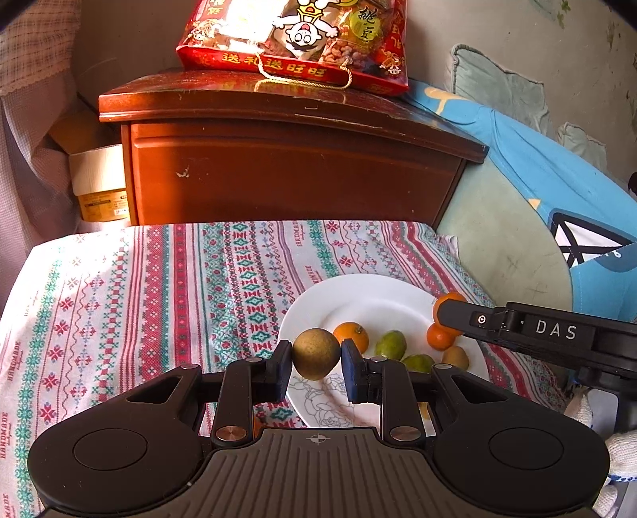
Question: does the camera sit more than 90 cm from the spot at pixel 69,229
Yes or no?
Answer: No

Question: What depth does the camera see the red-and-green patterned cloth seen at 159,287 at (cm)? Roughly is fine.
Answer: 25 cm

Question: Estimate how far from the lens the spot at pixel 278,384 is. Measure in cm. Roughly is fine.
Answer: 10 cm

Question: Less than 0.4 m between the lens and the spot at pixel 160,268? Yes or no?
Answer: Yes

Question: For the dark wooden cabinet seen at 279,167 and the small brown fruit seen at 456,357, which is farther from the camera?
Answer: The dark wooden cabinet

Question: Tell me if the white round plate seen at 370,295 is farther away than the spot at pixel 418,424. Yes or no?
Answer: Yes

